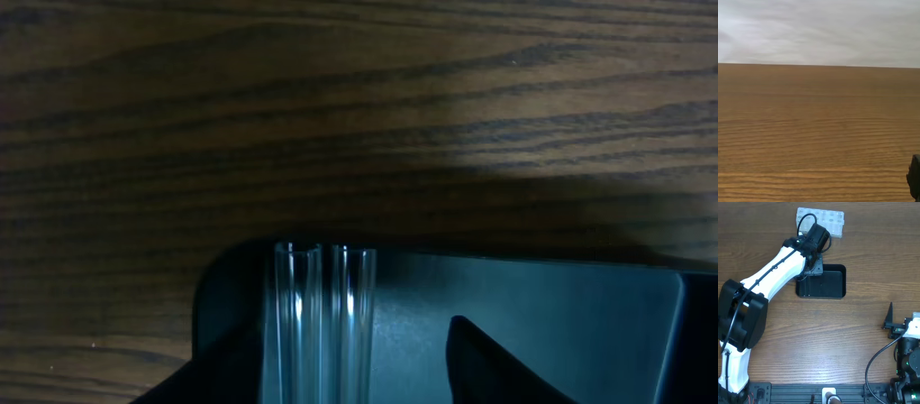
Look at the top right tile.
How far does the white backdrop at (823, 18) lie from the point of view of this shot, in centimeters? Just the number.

57.1

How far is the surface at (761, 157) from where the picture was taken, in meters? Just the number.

0.321

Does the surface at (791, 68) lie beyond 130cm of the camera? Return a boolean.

False

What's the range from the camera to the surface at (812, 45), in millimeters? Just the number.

605

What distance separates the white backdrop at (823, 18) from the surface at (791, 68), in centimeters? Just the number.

15.5

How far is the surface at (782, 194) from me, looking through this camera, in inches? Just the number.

10.8

